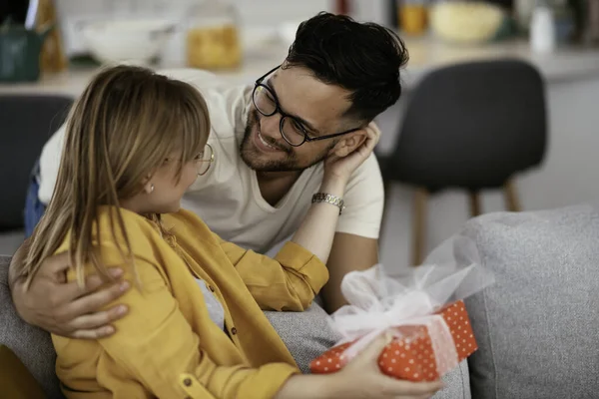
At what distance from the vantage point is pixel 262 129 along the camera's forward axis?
165cm

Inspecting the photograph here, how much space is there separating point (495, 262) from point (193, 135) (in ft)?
2.11

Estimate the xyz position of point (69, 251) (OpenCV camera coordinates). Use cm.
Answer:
(-32, 7, 123)

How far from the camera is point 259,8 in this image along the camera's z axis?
13.3ft

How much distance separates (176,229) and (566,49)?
249 cm

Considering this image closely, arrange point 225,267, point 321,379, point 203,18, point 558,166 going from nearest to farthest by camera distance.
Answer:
point 321,379 → point 225,267 → point 203,18 → point 558,166

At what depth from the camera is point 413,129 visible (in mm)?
2832

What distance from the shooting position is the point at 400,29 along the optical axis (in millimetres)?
4031

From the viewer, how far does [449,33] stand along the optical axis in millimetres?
3492

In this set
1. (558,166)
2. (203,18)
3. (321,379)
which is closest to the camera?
(321,379)

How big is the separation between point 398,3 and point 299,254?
260cm

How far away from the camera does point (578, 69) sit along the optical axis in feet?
10.5

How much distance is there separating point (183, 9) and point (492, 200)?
1.61 meters

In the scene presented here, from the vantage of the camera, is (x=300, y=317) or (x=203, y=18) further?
(x=203, y=18)

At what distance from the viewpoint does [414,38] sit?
3807 millimetres

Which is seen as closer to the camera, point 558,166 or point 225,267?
point 225,267

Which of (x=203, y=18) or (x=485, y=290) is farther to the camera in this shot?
(x=203, y=18)

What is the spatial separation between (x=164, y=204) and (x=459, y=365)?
60 cm

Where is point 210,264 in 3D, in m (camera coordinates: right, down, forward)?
(-0.15, 0.11, 1.47)

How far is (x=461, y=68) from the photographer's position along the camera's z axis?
281 cm

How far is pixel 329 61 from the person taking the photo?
1.61 m

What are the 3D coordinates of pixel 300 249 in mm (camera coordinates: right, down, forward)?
(3, 96, 1667)

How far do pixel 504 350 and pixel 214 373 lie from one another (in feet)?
2.01
